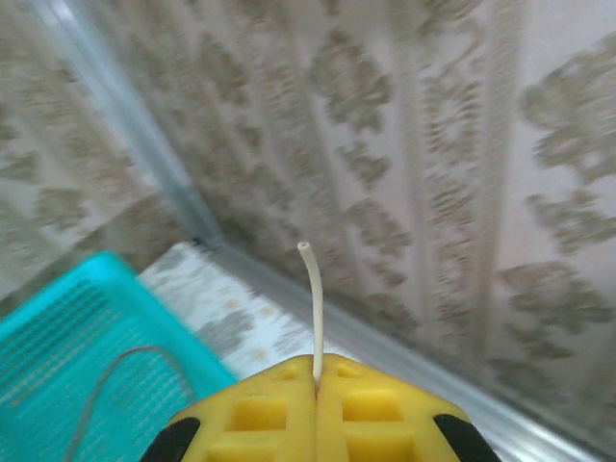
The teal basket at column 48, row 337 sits 49.3 cm from the camera.
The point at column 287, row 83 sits 28.1 cm from the camera.
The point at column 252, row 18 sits 25.9 cm from the camera.
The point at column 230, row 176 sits 47.1 cm from the camera.
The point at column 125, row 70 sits 46.6 cm from the camera.
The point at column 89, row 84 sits 48.4 cm from the camera.
